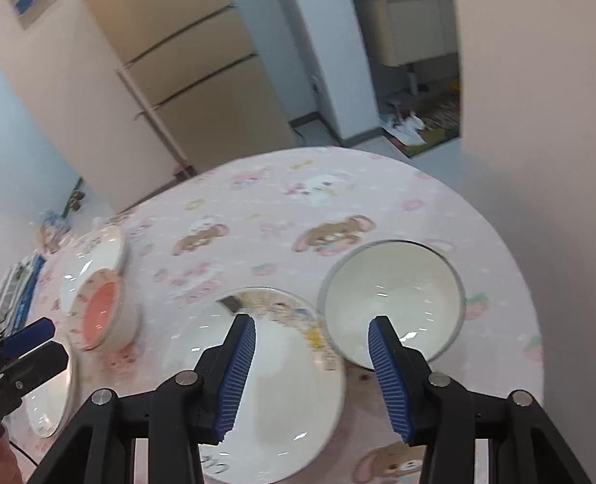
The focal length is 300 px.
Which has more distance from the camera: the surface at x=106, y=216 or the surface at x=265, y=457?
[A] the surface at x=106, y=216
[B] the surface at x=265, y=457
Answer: A
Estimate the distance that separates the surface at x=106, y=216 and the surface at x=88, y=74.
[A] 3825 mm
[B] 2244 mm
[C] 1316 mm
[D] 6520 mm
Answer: C
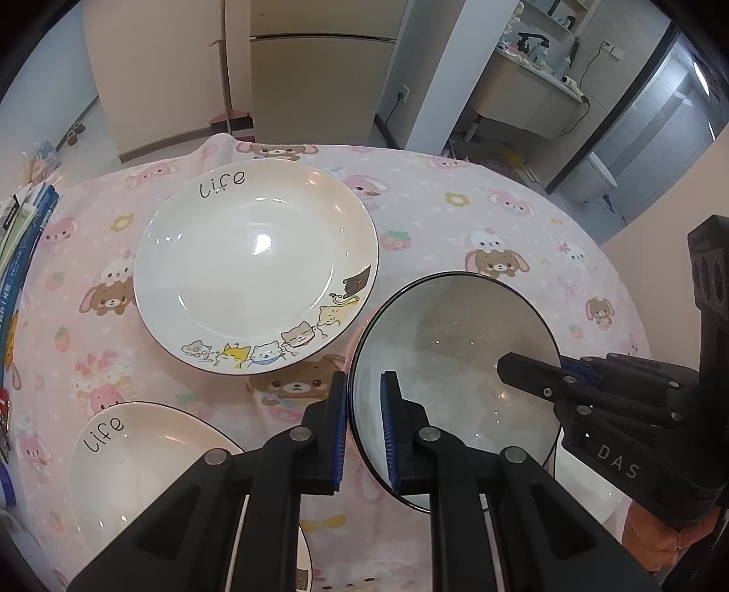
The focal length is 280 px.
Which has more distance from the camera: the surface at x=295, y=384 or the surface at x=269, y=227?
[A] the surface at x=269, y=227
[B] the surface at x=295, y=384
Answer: A
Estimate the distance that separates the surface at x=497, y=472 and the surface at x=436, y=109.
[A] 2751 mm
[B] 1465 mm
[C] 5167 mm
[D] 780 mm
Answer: B
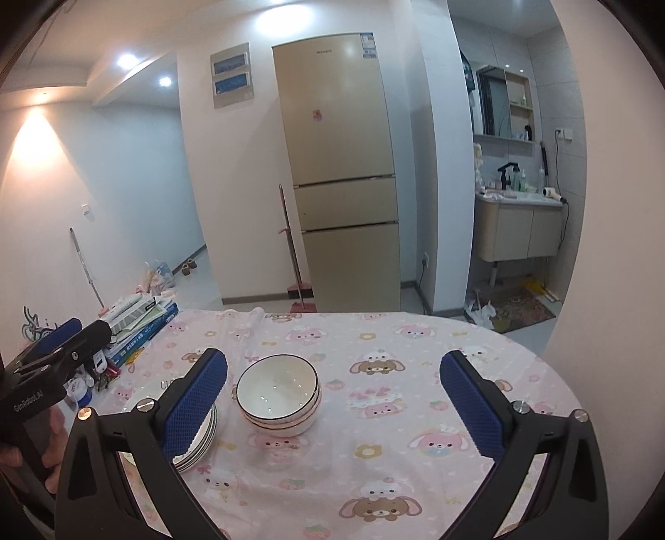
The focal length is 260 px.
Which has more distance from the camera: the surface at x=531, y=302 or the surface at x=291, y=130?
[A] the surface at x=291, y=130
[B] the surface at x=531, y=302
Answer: B
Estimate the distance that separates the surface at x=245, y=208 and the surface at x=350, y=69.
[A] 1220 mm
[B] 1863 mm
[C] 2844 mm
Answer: A
